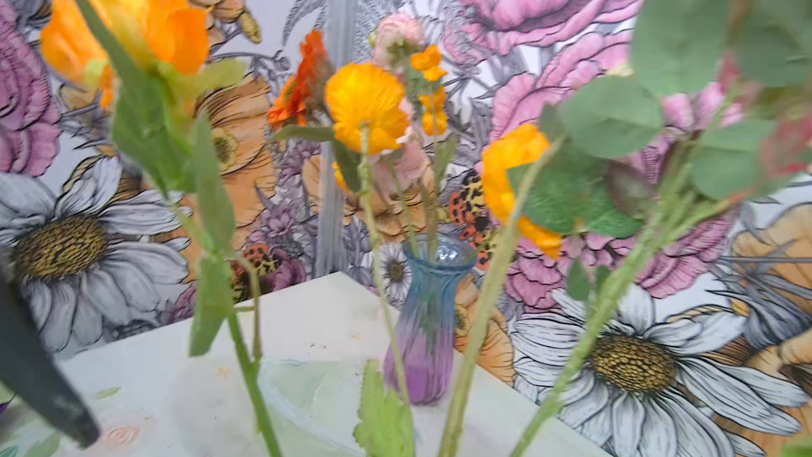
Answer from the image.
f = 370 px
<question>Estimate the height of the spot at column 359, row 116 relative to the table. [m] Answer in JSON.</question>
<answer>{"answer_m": 0.377}</answer>
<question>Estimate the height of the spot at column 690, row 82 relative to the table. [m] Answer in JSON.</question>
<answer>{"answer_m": 0.422}</answer>
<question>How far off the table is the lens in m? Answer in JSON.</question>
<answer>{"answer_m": 0.409}</answer>
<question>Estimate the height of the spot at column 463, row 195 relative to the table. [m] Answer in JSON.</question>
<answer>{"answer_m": 0.247}</answer>
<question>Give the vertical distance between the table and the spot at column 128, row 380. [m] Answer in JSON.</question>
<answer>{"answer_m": 0.000}</answer>
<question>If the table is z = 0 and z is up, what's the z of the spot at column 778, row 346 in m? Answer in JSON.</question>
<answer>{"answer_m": 0.225}</answer>
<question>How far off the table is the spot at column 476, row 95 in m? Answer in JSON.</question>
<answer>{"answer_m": 0.392}</answer>
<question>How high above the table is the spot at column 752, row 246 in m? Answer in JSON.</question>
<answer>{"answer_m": 0.312}</answer>
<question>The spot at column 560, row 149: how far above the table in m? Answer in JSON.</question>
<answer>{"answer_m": 0.390}</answer>
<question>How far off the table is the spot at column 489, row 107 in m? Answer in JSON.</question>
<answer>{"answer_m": 0.380}</answer>
